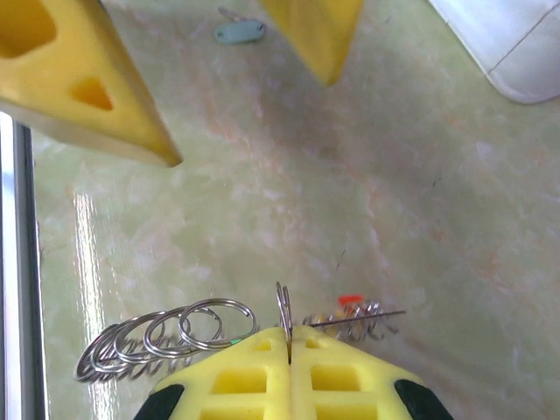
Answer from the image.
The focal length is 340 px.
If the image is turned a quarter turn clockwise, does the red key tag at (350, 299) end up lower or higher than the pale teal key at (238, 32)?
lower
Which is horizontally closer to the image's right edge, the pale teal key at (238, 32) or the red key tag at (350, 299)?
the red key tag
